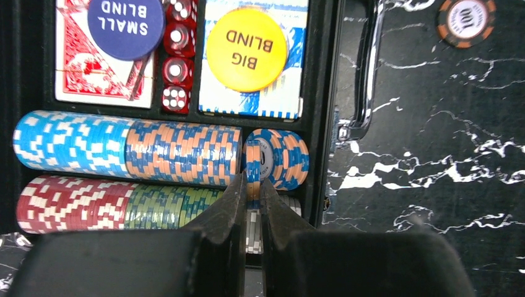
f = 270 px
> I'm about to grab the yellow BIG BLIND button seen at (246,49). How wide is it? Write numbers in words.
five centimetres
